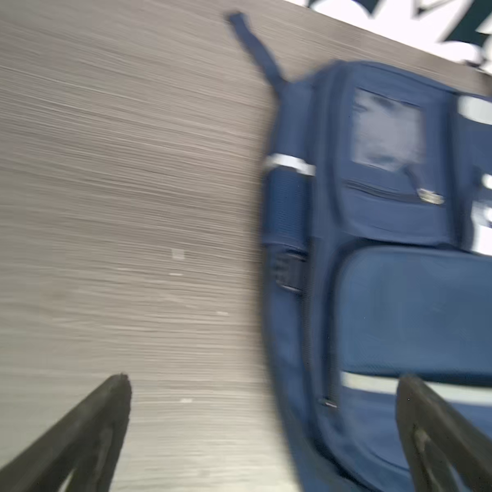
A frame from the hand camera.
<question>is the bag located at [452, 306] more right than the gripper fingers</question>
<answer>yes</answer>
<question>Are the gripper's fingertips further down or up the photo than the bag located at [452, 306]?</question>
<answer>down</answer>
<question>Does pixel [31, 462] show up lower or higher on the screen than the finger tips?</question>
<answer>lower</answer>
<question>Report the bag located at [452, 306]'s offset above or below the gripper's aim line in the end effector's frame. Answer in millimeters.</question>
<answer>70mm down</answer>
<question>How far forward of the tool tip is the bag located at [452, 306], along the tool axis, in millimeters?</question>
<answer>125mm</answer>
